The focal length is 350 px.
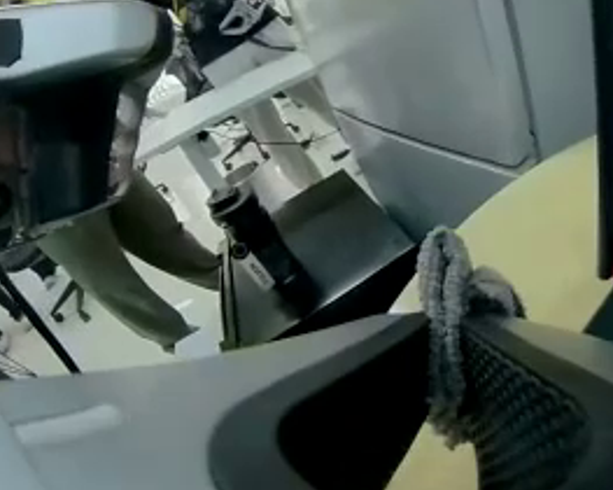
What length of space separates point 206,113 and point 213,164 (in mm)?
202

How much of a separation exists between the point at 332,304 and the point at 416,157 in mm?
281

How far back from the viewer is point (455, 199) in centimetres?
45.1

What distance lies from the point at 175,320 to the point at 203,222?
6.073 feet

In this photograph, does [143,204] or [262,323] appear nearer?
[262,323]

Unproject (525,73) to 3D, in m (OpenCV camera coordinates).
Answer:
(0.203, -0.162, 0.263)

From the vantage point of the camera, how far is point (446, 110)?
0.34m

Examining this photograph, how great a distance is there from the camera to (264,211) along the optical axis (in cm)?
64.0

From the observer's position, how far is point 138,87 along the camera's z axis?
16.4 centimetres

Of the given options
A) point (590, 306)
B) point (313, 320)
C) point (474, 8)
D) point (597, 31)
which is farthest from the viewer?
point (313, 320)

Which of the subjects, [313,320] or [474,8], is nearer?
[474,8]

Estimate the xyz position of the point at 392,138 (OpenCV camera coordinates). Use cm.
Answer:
(12.6, -16.1, 51.6)

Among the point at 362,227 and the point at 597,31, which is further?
the point at 362,227

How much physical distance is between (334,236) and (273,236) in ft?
0.44

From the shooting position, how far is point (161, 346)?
4.277 feet

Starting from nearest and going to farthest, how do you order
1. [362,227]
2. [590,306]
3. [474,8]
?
[590,306] < [474,8] < [362,227]

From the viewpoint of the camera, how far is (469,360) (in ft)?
0.33

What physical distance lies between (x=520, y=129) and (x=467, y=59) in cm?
9.4

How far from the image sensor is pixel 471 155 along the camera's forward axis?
355 millimetres

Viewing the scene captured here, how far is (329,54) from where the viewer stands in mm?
552

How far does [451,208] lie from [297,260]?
32.2 centimetres

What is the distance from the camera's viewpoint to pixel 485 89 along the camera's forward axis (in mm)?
268

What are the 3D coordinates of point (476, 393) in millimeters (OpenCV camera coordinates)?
(47, 48, 99)
